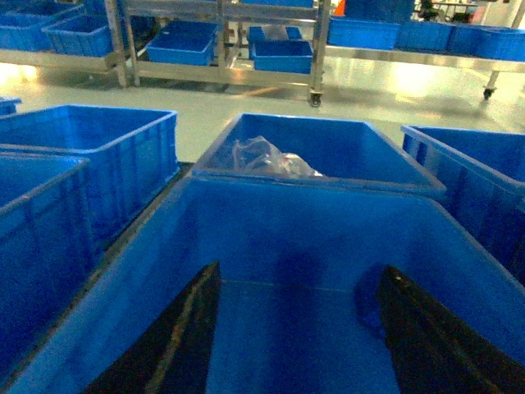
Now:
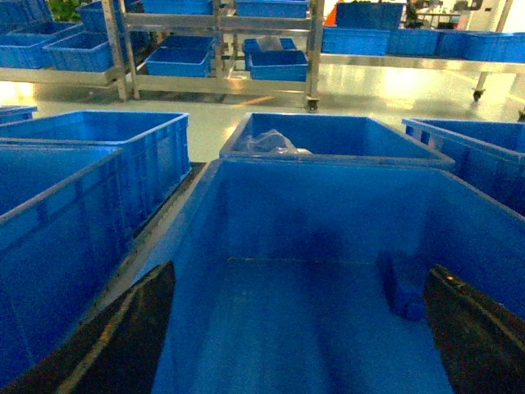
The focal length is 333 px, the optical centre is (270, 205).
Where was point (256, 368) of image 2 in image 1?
out of view
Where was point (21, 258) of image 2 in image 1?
out of view
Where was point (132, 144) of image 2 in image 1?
[104, 152]
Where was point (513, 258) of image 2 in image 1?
[494, 318]
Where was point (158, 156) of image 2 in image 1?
[138, 160]
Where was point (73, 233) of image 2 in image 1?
[21, 259]
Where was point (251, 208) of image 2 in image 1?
[223, 230]
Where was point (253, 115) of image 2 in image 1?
[244, 116]
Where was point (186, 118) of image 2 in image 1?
[174, 117]
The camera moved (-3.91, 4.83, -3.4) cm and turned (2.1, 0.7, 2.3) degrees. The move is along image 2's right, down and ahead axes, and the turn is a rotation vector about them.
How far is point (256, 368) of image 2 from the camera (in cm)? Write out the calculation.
Same point in image 1: out of view, so can't triangulate
Estimated depth ≈ 33.6 cm
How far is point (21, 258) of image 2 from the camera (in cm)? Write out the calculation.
Same point in image 1: out of view, so can't triangulate
Estimated depth ≈ 28.9 cm
